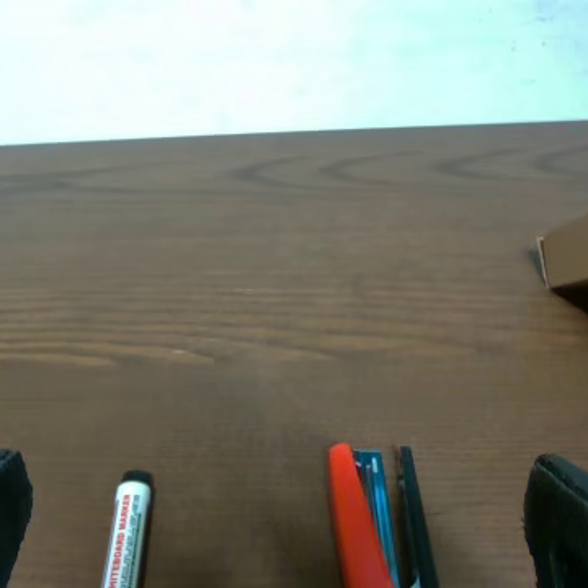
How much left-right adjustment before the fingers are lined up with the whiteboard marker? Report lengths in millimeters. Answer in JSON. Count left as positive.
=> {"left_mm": 62}
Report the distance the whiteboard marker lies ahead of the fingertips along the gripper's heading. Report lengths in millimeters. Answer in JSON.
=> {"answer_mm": 93}
